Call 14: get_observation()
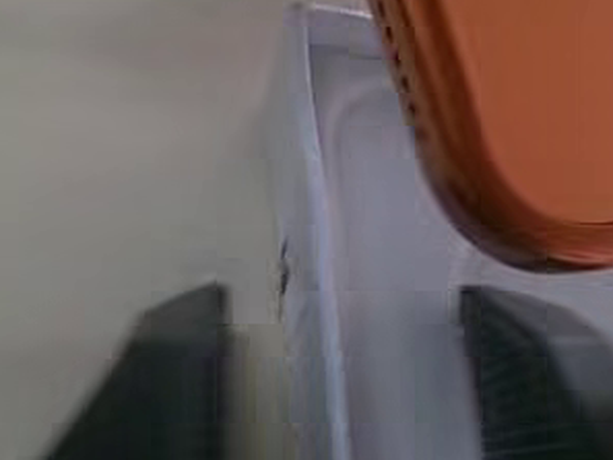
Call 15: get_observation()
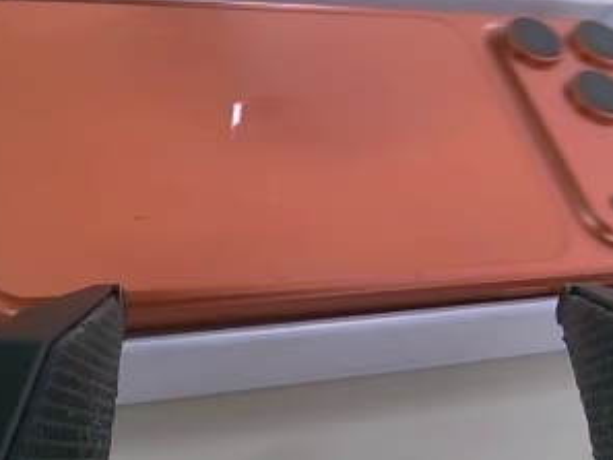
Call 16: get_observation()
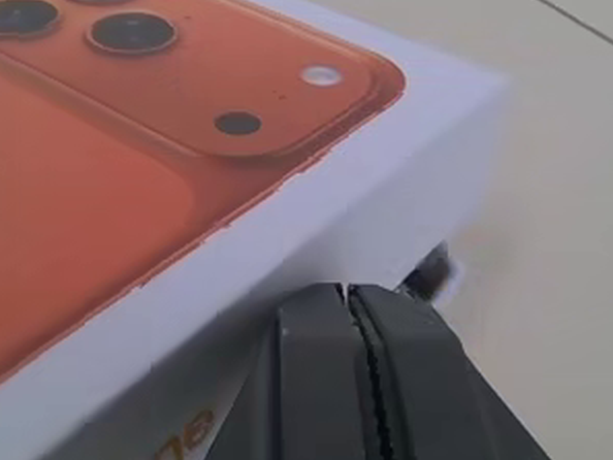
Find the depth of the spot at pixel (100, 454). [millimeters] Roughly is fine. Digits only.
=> 81
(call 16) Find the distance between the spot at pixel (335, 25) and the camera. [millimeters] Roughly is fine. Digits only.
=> 147
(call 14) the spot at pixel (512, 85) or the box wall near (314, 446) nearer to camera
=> spot at pixel (512, 85)
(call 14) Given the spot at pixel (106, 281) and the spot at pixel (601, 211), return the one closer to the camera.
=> spot at pixel (601, 211)
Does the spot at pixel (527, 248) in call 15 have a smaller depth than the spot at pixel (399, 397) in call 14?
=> nope
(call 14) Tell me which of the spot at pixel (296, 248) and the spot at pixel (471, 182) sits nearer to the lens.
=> spot at pixel (471, 182)
